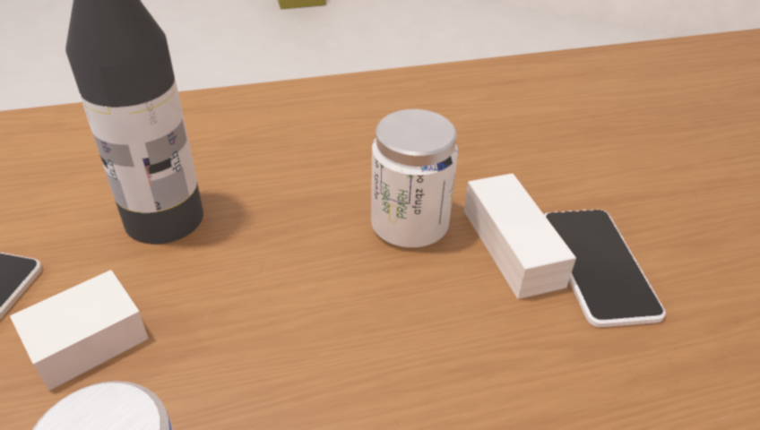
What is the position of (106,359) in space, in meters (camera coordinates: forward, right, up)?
(0.500, -0.215, -0.114)

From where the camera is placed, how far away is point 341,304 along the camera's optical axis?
21.65 inches

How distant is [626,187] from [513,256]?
206 millimetres

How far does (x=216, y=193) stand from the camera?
658 mm

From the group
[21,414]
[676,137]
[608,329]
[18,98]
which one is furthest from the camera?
[18,98]

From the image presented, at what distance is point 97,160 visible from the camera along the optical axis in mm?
694

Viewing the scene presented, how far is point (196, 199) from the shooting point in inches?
23.86

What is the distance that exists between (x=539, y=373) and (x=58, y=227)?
46.3 cm

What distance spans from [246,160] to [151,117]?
0.621 feet

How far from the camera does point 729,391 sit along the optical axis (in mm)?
493

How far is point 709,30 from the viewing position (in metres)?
2.33

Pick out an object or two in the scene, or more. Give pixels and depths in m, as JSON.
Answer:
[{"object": "jar", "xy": [412, 177], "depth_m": 0.541}]

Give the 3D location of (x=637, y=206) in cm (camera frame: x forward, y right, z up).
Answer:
(65.7, 26.6, 0.9)

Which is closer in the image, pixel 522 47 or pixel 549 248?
pixel 549 248

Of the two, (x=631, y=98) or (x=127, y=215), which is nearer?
(x=127, y=215)

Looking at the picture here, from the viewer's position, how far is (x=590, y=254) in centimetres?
59.0

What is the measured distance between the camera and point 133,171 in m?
0.54

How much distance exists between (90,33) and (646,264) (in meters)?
0.51
